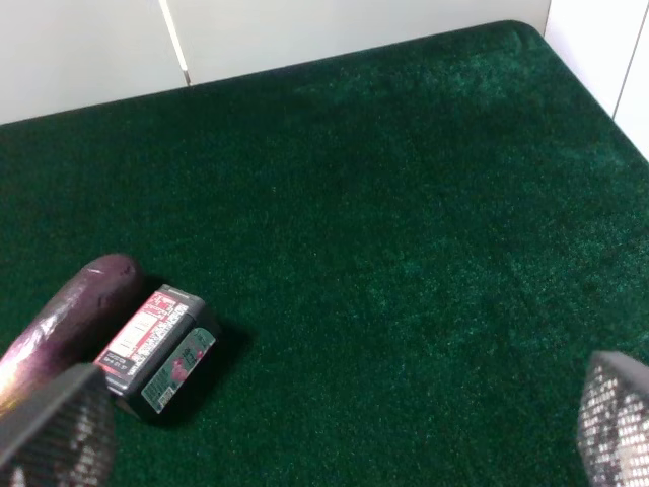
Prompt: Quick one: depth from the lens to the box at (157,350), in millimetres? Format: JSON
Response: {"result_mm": 396}

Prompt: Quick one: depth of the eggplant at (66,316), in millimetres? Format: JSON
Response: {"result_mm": 426}

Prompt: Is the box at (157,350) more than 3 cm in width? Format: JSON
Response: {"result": true}

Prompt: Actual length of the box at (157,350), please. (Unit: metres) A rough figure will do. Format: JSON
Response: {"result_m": 0.08}

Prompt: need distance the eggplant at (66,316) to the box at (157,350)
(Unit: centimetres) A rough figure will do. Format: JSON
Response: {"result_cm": 8}

